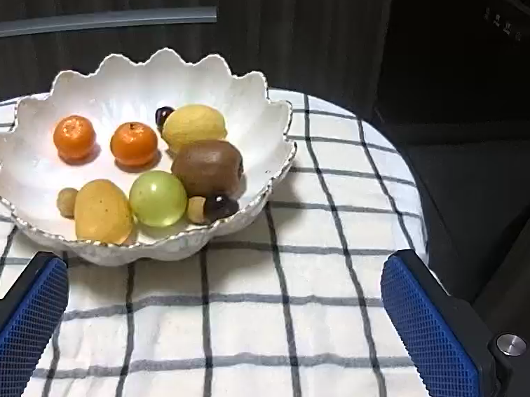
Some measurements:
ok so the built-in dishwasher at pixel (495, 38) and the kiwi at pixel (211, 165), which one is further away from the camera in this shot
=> I think the built-in dishwasher.
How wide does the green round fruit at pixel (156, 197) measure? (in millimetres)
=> Around 47 millimeters, I'd say.
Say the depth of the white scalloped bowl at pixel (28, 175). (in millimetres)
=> That's 393 millimeters.
